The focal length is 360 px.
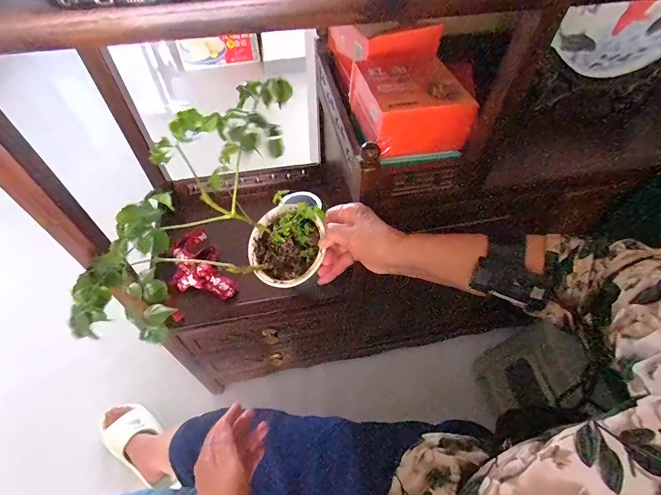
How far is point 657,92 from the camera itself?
59.7 centimetres

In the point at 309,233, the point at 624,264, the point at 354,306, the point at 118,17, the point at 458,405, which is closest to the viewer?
the point at 118,17

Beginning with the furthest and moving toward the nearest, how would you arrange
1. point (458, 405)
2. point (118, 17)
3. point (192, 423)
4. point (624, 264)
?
point (458, 405) > point (192, 423) > point (624, 264) > point (118, 17)

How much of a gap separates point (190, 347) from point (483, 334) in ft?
2.278

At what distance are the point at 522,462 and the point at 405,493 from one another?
181mm

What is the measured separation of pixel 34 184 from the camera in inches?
13.96

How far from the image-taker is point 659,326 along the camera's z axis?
256 millimetres

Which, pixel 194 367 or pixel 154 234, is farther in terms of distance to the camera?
pixel 194 367

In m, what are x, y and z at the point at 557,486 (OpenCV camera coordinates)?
(0.129, 0.136, 0.205)

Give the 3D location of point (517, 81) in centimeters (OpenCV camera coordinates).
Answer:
(32.1, -28.5, 61.9)

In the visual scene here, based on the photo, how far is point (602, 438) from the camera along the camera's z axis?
0.209 m

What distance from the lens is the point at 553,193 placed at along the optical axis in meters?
0.649

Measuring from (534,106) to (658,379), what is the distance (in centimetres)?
57.6

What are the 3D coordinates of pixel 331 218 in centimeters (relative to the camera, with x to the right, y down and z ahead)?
(0.1, -3.6, 45.0)

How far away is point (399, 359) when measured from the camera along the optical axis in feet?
3.432

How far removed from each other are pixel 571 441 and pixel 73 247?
1.665 ft

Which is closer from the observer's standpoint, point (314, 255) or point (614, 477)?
point (614, 477)

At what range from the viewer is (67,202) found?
1.283 ft

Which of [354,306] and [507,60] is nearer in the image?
[507,60]

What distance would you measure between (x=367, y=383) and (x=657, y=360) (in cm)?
93.2

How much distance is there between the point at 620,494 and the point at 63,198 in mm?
511

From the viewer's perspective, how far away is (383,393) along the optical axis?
1073mm

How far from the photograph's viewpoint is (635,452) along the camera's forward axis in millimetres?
194
